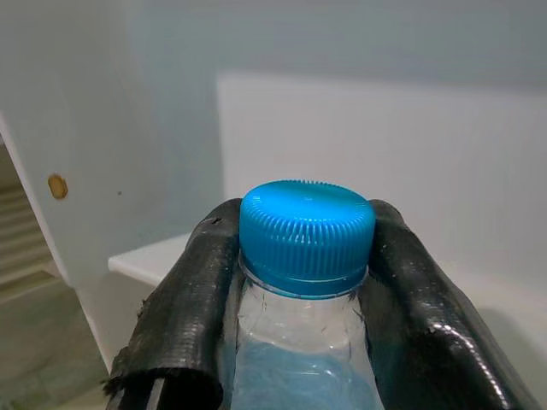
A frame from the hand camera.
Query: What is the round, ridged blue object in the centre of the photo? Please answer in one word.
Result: Cap
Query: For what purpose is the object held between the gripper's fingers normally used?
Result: It is normally used for holding liquids such as drinking water.
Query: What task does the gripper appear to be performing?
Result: The gripper appears to be grasping a bottle.
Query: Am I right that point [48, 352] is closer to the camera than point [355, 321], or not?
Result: No.
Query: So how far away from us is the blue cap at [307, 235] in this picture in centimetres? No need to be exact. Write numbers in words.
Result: Seven centimetres.
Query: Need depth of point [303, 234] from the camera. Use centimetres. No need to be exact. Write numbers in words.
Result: Seven centimetres.
